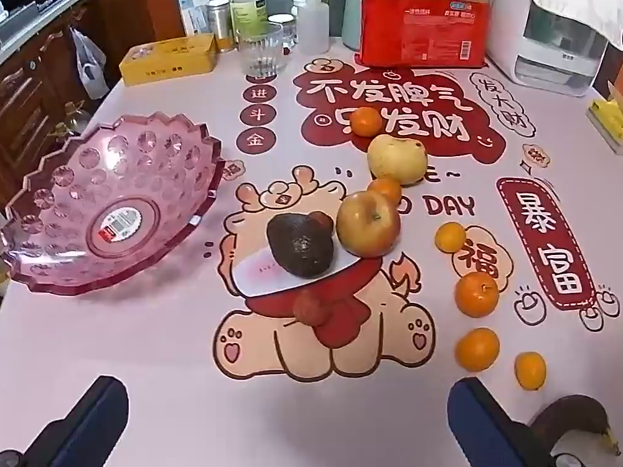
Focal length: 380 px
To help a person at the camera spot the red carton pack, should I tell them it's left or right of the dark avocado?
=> right
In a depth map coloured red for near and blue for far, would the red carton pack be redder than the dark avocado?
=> no
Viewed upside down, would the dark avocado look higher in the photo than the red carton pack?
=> yes
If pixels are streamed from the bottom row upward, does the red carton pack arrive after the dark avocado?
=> yes
